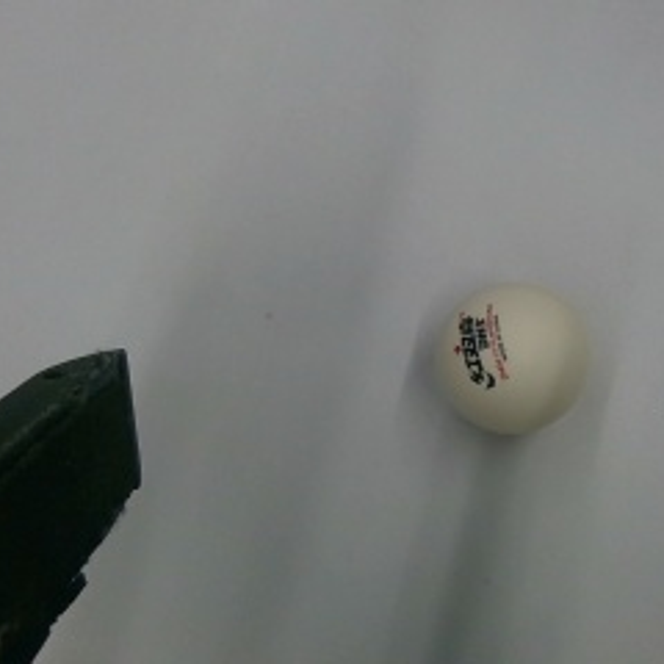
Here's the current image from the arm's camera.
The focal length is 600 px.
| grip width for the white ball at pixel (513, 349) | 3.7 cm. |
